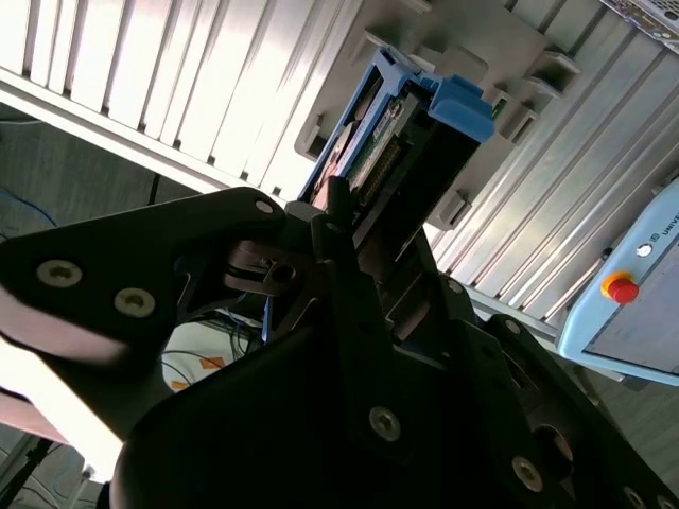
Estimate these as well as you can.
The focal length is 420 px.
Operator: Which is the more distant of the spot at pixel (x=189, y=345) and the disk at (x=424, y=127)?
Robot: the spot at pixel (x=189, y=345)
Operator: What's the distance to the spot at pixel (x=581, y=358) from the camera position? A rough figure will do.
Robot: 55 centimeters
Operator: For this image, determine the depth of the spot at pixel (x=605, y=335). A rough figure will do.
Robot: 53 centimeters
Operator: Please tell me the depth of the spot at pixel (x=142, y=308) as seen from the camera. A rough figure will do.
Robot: 7 centimeters
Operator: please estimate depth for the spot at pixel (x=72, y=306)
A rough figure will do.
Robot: 7 centimeters
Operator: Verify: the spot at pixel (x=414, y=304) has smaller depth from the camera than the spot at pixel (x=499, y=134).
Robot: yes
